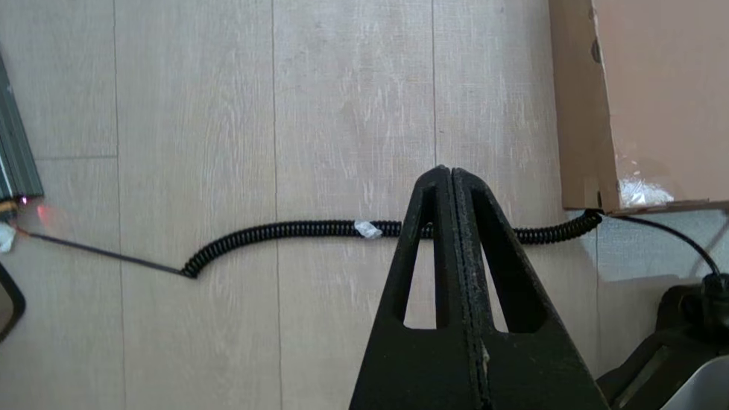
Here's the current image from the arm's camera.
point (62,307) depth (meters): 0.687
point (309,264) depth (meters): 0.651
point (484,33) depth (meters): 0.625
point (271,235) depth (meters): 0.646
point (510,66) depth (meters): 0.624
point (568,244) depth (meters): 0.619
